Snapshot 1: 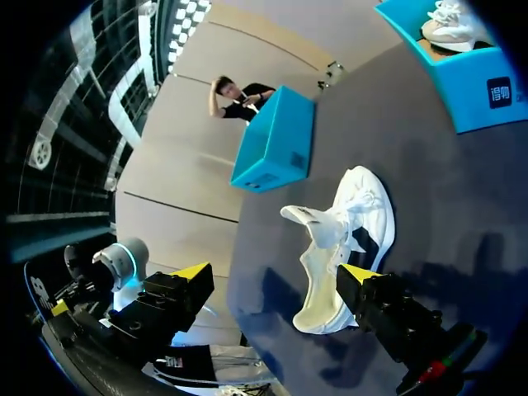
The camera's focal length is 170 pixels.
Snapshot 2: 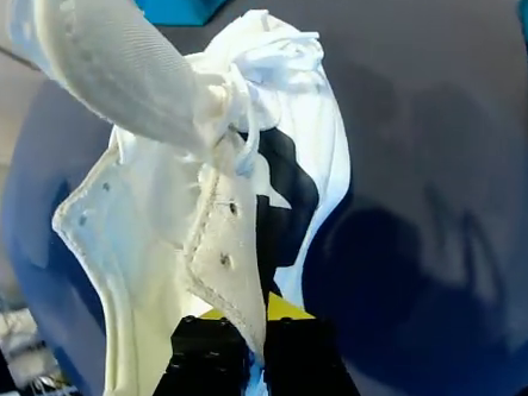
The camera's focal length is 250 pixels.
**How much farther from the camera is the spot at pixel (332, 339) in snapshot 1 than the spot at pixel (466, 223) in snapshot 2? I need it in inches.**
4.1 inches

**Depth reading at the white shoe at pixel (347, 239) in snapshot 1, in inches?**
8.5 inches

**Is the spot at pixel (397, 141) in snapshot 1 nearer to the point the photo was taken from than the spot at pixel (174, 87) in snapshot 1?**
yes

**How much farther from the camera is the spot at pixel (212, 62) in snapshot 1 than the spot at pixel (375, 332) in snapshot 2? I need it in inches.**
49.5 inches

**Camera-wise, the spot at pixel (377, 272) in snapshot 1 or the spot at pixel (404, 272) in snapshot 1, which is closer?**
the spot at pixel (404, 272) in snapshot 1

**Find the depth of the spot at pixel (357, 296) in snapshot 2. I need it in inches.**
6.9 inches

